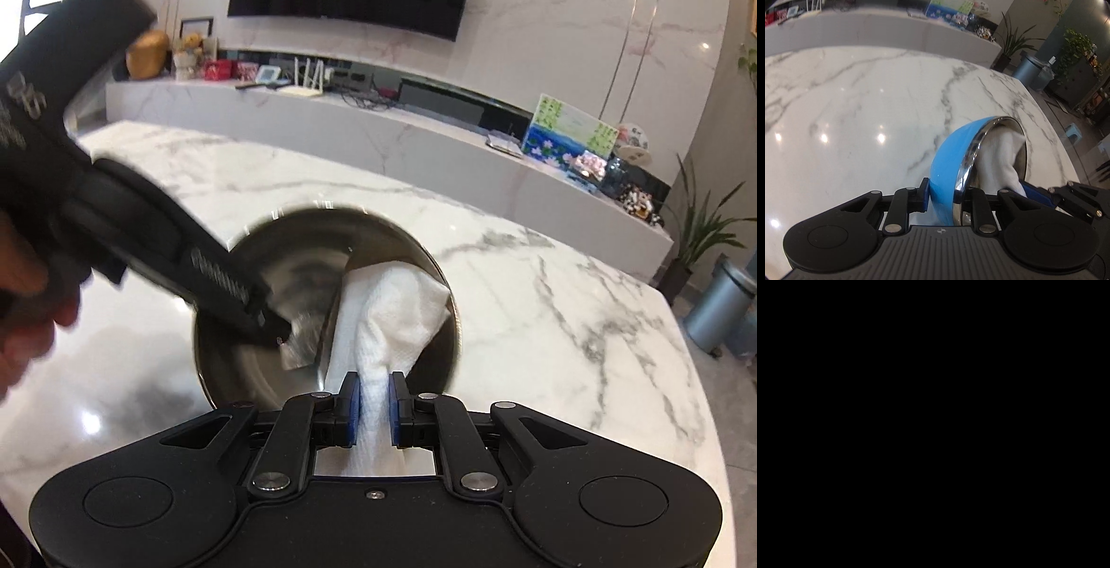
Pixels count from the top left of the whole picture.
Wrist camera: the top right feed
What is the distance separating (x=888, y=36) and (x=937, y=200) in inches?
52.83

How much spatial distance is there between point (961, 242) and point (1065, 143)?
1.929 m

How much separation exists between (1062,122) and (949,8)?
6.378 ft

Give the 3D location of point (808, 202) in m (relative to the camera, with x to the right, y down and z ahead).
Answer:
(-0.149, 0.067, 0.126)

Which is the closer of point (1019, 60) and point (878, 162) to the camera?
point (878, 162)

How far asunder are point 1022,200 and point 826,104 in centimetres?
27.6

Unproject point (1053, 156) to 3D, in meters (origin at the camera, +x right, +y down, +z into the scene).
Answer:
(0.306, 0.035, 0.356)

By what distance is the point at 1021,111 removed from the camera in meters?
0.410

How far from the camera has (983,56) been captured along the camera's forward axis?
137.9cm

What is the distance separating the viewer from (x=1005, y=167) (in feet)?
0.511

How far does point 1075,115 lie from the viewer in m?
2.398

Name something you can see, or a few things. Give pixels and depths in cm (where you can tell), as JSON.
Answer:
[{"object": "desk", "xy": [862, 103], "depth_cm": 23.0}, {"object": "bowl", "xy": [948, 163]}]

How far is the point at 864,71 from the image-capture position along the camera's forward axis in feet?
0.898

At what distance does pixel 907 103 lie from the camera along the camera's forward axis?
26.5 cm

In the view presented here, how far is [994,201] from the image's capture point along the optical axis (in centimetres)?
9.1

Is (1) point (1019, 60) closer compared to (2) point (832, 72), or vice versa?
(2) point (832, 72)

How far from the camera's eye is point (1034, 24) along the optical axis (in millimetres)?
1265
